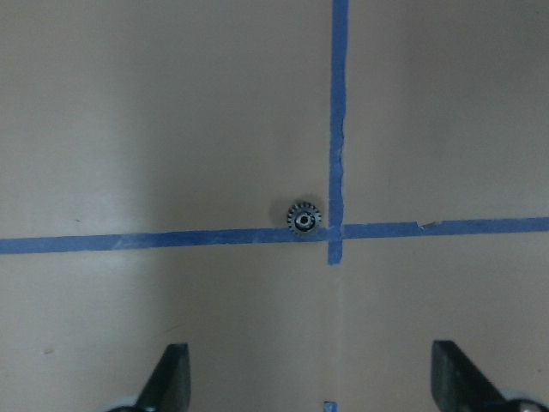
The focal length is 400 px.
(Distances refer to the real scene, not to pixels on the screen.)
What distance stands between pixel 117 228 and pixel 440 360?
19.9cm

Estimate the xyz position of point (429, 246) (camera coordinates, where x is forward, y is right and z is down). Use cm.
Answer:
(26.7, 10.2, 2.6)

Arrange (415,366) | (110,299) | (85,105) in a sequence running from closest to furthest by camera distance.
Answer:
(85,105)
(110,299)
(415,366)

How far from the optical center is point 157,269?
0.847 feet

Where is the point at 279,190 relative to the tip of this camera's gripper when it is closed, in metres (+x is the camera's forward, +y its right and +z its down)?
(0.093, -0.011, -0.069)

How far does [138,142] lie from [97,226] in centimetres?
5.9

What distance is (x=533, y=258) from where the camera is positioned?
27.3 centimetres

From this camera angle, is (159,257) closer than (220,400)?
Yes

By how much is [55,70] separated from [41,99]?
19 millimetres

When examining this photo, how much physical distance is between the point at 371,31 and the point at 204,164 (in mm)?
129

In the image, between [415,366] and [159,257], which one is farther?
[415,366]

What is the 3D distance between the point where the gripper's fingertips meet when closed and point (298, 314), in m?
0.111

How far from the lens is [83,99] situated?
0.776ft

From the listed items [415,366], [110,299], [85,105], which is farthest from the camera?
[415,366]

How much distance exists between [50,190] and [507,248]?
300 millimetres

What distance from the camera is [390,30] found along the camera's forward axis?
24.1 cm

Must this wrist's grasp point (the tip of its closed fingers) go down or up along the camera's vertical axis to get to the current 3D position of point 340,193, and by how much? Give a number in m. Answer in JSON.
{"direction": "up", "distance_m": 0.067}

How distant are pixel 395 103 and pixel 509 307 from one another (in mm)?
165

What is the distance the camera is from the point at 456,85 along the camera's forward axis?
0.249m

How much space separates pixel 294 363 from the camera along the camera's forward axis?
0.276 meters

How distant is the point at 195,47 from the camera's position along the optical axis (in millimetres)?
235

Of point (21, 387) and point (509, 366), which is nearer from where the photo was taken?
point (21, 387)

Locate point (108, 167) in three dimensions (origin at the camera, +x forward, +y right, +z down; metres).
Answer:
(0.245, -0.103, -0.024)

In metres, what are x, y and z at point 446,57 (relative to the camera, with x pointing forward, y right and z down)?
(0.246, 0.105, -0.093)

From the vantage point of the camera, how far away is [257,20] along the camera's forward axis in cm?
23.5

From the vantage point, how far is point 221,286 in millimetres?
263

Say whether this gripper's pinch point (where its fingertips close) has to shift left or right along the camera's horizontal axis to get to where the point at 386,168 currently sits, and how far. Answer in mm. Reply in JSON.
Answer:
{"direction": "right", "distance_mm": 58}
